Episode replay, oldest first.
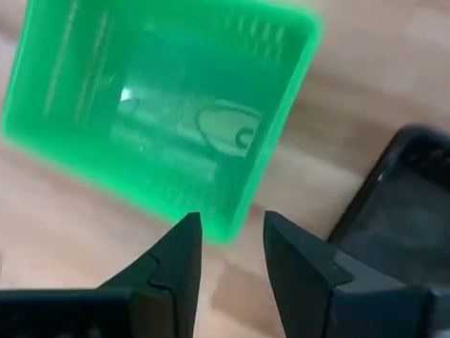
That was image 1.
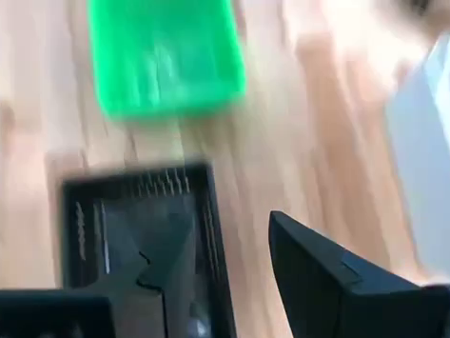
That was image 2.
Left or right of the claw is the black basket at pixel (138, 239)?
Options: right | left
left

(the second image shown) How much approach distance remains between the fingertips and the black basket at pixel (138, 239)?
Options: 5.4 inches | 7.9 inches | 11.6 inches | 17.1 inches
5.4 inches

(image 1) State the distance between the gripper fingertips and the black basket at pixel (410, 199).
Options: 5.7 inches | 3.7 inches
5.7 inches

